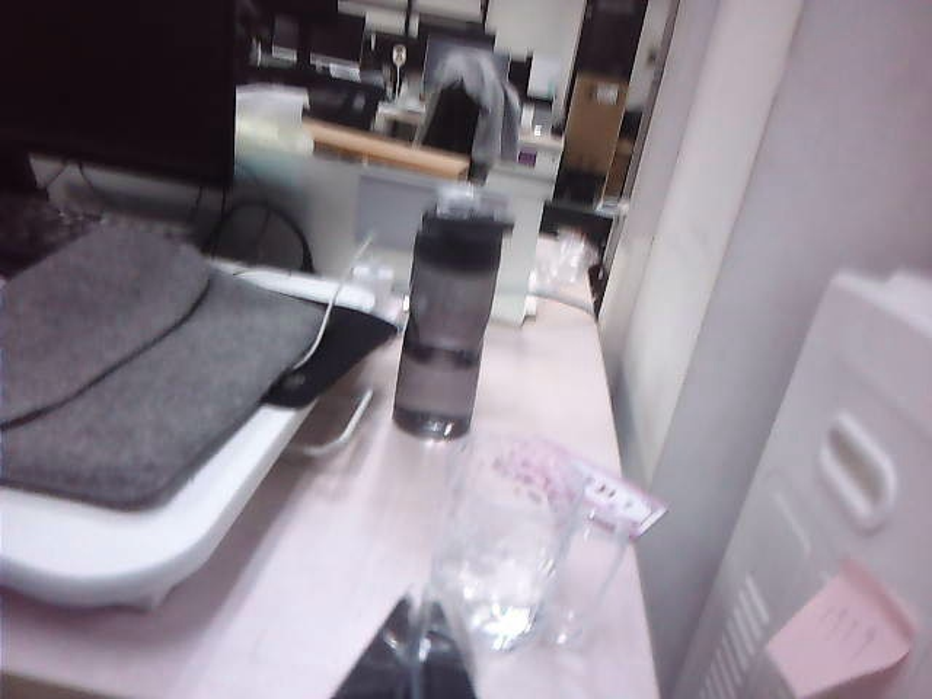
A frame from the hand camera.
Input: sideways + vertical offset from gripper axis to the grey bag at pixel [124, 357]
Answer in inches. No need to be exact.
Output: left 9 inches, then down 6 inches
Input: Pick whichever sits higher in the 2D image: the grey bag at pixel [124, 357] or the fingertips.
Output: the grey bag at pixel [124, 357]
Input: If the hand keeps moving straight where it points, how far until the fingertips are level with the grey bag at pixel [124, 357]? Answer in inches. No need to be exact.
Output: 13 inches
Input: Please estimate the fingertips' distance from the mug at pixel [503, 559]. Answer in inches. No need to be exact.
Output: 10 inches
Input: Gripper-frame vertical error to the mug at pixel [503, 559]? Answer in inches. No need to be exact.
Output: down 7 inches
